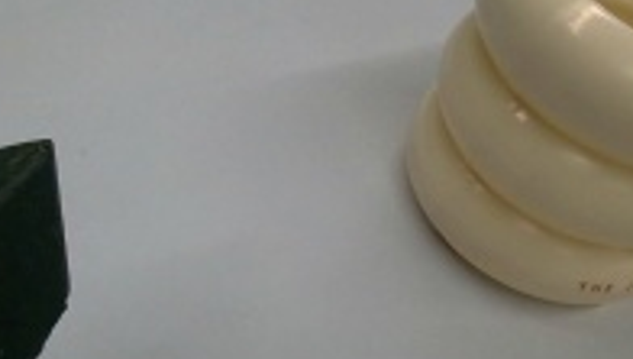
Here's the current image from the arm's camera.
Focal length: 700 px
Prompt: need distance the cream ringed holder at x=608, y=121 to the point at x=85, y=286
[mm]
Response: 150 mm

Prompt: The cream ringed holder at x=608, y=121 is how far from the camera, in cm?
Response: 17.6 cm

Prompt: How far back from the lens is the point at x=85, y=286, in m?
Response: 0.203 m

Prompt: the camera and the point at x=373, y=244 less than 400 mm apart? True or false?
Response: true

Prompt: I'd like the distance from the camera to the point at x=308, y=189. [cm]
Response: 24.7 cm

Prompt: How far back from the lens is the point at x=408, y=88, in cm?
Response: 29.4 cm

